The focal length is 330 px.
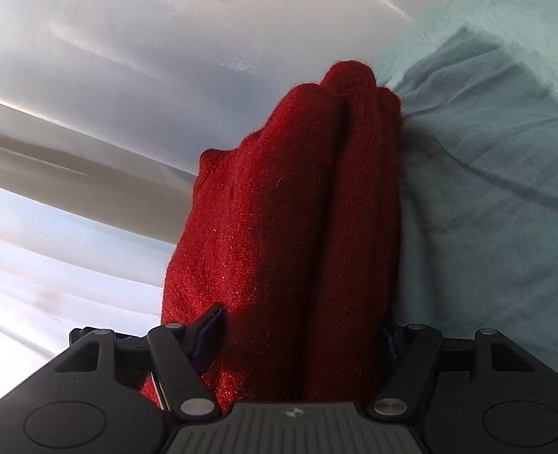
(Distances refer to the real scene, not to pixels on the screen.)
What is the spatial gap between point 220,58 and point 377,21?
0.517 ft

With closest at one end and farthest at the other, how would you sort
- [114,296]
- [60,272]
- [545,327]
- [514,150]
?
1. [545,327]
2. [514,150]
3. [60,272]
4. [114,296]

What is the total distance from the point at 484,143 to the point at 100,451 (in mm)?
161

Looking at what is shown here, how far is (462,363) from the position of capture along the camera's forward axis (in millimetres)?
75

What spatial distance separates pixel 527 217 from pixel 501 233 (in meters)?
0.01

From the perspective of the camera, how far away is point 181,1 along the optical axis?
0.24 m

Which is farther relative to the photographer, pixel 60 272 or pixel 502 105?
pixel 60 272

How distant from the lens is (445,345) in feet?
0.26

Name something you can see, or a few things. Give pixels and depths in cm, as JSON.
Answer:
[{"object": "garment", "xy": [290, 222], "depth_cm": 11.0}]

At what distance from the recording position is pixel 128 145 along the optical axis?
1.250 ft

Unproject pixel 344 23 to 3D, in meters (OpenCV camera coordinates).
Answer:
(0.059, -0.191, 0.257)

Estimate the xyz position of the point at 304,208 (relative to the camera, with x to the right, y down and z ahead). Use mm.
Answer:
(9, -6, 112)

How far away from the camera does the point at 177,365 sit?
72mm

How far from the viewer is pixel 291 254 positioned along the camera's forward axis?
4.28 inches

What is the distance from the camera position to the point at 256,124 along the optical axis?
14.32 inches

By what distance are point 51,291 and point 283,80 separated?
80.8 centimetres

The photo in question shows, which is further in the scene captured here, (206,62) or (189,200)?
(189,200)

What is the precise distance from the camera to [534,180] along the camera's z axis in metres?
0.09
